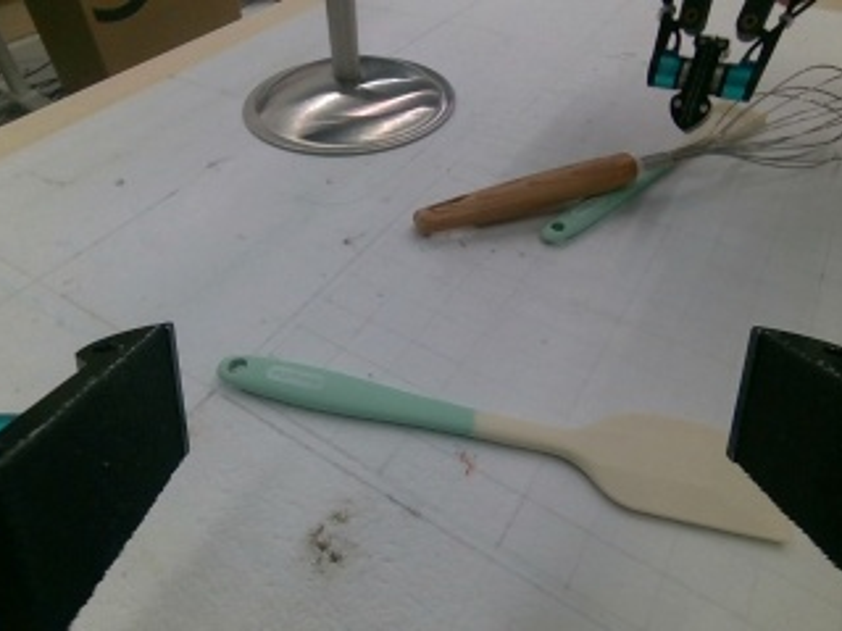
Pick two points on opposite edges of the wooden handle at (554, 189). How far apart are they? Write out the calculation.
Actual size ≈ 12.1 cm
Edge pixels: (418, 226), (636, 168)
Size in pixels = √((636 - 418)² + (226 - 168)²) = 226 px
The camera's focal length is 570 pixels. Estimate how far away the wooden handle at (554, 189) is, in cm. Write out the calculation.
Distance from the camera = focal length × actual size / size in pixels = 570 × 12.1 / 226 = 30.5 cm
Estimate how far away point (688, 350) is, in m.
0.240
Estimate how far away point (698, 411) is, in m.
0.219
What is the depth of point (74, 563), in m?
0.067
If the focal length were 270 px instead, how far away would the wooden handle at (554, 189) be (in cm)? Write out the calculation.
Distance from the camera = focal length × actual size / size in pixels = 270 × 12.1 / 226 = 14.5 cm
